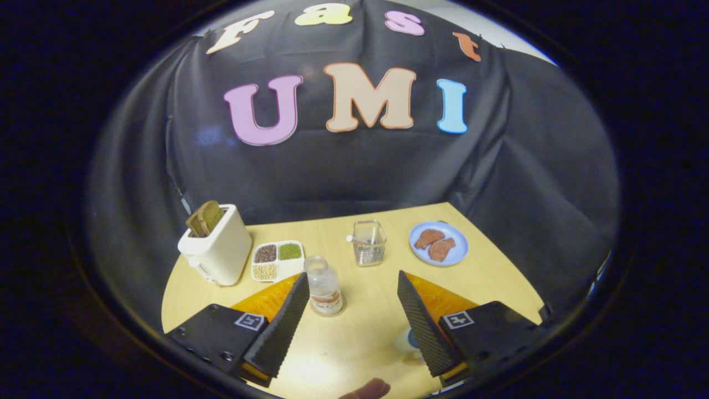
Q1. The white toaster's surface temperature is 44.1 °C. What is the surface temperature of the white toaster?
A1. 44.1 °C

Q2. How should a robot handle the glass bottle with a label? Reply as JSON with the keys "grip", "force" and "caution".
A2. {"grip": "close the jaws around the sides of its body", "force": "gentle but firm", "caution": "keep it upright and avoid knocking it over"}

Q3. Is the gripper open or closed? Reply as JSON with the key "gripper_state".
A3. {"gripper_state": "open"}

Q4. What distance separates the spot at (430, 287) from the camera?
A4. 111 mm

Q5. Depth estimate for the table at (487, 271), please.
A5. 400 mm

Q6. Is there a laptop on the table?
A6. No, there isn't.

